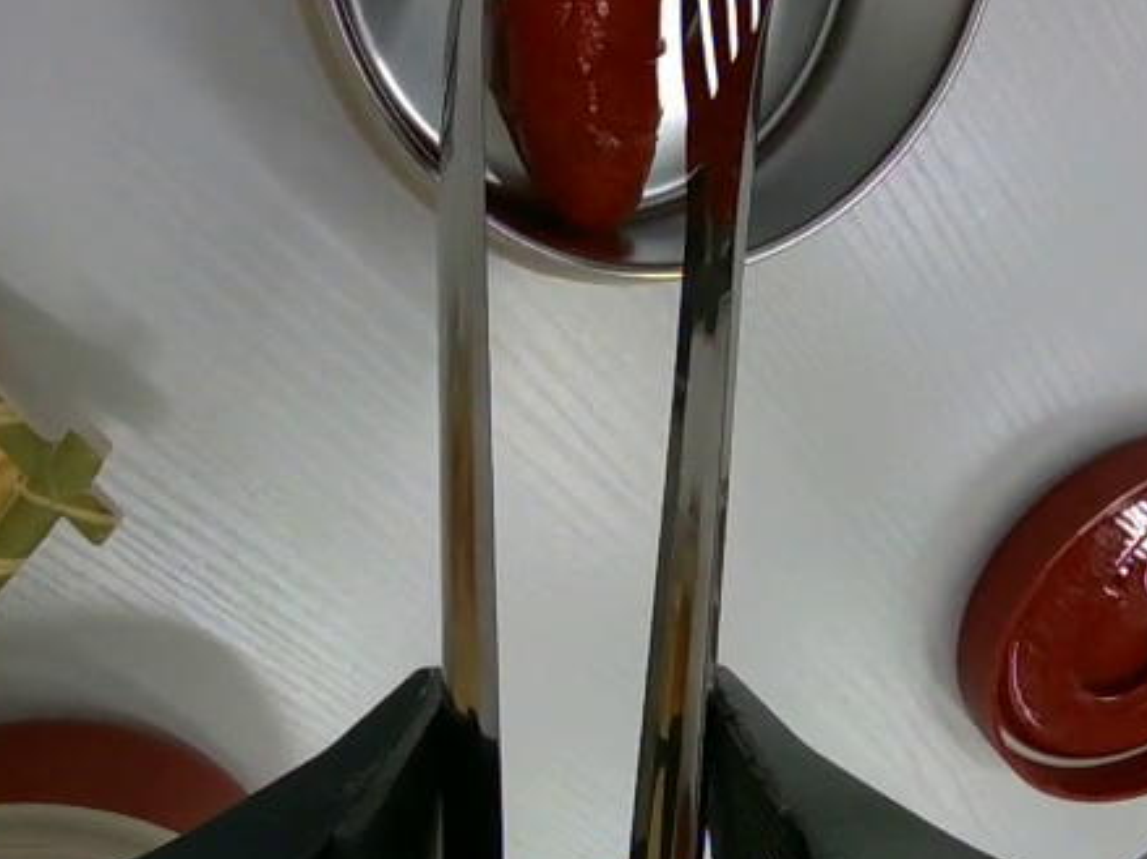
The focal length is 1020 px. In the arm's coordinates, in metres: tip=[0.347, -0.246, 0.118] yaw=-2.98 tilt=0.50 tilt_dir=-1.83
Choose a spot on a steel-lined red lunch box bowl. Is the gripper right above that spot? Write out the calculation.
Steel-lined red lunch box bowl: pixel (905, 90)
Spot straight below the gripper: (481, 471)
Gap right in the image: about 0.082 m
Gap up in the image: about 0.081 m
Image right, in the arm's axes = (cos(yaw), sin(yaw)) = (cos(-2.98), sin(-2.98)) = (-0.987, -0.161)
Image up, in the arm's axes = (-sin(yaw), cos(yaw)) = (0.161, -0.987)
Move = gap right * image right + gap up * image up = 0.082 * (-0.987, -0.161) + 0.081 * (0.161, -0.987) = (-0.068, -0.093) m
New position = tip + move = (0.347, -0.246) + (-0.068, -0.093) = (0.279, -0.339) m
Length of the move = sqrt((-0.068)^2 + (-0.093)^2) = 0.115 m
Lined up (within 0.02 m)? 0.115 >= 0.02, so no
